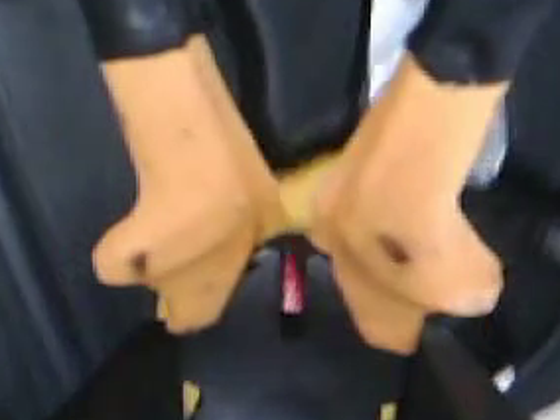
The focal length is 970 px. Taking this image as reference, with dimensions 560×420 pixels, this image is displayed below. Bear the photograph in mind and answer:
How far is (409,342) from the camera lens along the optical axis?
10.9cm

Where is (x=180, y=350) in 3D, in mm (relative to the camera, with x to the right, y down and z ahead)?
(-11, 16, 109)

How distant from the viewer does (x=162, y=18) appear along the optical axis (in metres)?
0.099

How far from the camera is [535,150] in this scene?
0.242 metres

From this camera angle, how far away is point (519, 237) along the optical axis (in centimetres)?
24.2

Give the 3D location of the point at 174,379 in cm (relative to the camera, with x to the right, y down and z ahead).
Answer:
(-1.1, 1.7, 10.1)

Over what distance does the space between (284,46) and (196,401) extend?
12.4 cm

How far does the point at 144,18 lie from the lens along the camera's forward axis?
0.099 m

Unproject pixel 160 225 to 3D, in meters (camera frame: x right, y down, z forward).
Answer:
(-0.013, 0.002, 0.103)

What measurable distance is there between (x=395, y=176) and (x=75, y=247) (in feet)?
0.393

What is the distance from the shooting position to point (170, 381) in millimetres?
100

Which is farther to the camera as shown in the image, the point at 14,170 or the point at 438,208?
the point at 14,170

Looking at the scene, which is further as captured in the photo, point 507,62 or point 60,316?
point 60,316

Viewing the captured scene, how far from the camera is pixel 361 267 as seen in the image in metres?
0.104

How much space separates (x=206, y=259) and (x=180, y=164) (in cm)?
1.1

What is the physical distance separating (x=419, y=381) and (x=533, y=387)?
151 mm

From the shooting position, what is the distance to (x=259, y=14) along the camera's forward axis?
221mm

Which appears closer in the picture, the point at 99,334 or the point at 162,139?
the point at 162,139

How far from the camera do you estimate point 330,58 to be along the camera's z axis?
0.225m

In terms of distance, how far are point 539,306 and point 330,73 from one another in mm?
78

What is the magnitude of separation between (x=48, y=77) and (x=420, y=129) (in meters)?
0.124
